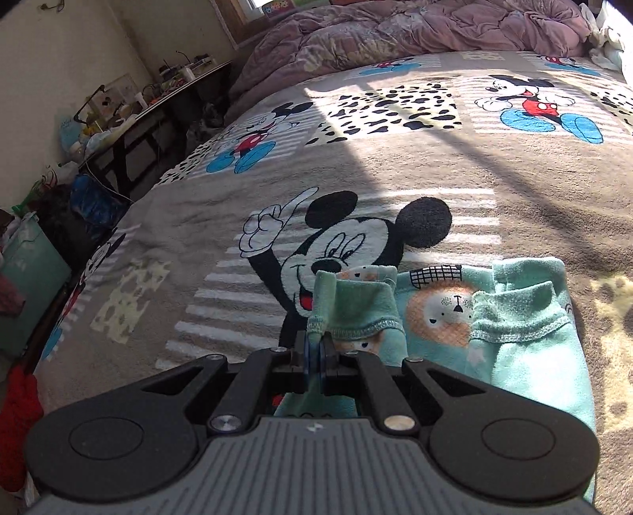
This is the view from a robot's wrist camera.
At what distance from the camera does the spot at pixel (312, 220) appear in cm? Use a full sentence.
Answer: The spot at pixel (312, 220) appears at a camera distance of 32.4cm.
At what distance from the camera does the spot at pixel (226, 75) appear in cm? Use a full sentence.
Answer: The spot at pixel (226, 75) appears at a camera distance of 138.7cm.
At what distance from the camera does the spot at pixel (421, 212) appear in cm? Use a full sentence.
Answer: The spot at pixel (421, 212) appears at a camera distance of 26.4cm.
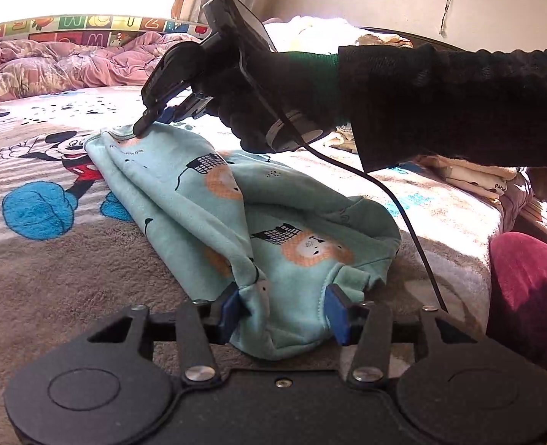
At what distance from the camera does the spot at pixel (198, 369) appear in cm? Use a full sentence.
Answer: The spot at pixel (198, 369) appears at a camera distance of 6.1cm.
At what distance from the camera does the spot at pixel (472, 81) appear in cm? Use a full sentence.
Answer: The spot at pixel (472, 81) appears at a camera distance of 17.2cm.
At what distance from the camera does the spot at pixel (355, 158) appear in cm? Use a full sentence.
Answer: The spot at pixel (355, 158) appears at a camera distance of 54.5cm.
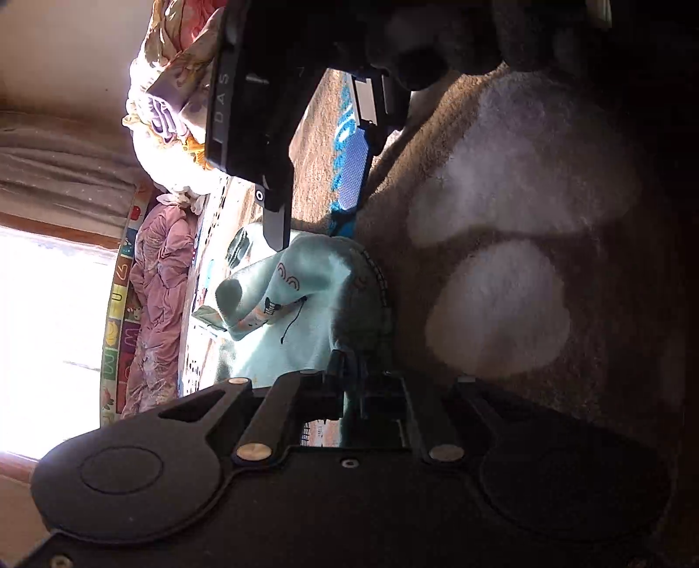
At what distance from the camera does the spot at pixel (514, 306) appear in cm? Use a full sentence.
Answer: The spot at pixel (514, 306) appears at a camera distance of 10.8cm.
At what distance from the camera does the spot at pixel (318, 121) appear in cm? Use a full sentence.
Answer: The spot at pixel (318, 121) appears at a camera distance of 29.9cm.
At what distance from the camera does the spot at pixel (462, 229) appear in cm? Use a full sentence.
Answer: The spot at pixel (462, 229) appears at a camera distance of 13.5cm.
